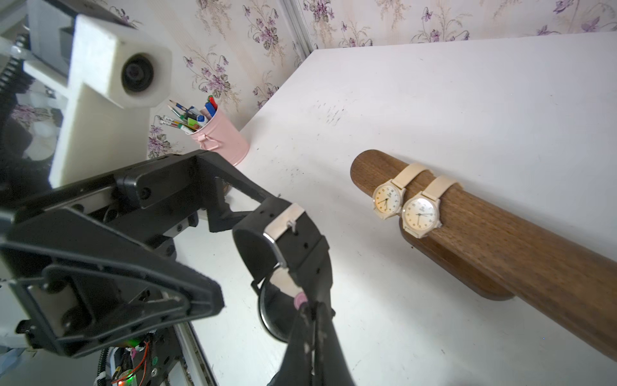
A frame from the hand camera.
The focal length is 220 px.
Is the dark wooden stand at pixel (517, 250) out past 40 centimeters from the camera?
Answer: no
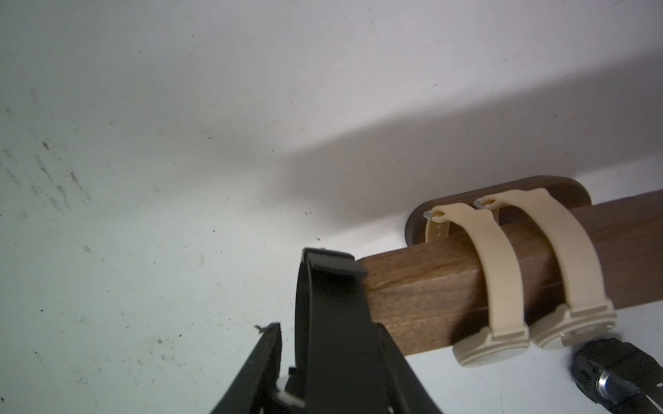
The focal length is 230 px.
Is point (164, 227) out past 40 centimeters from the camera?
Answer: no
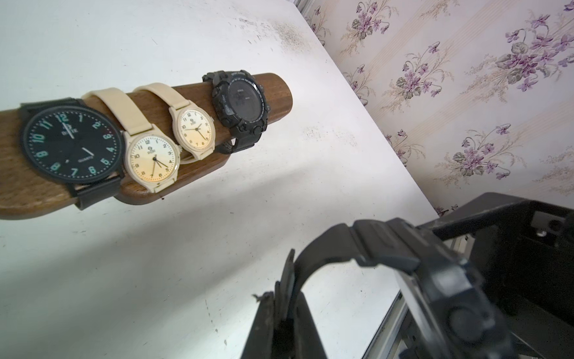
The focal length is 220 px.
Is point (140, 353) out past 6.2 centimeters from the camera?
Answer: yes
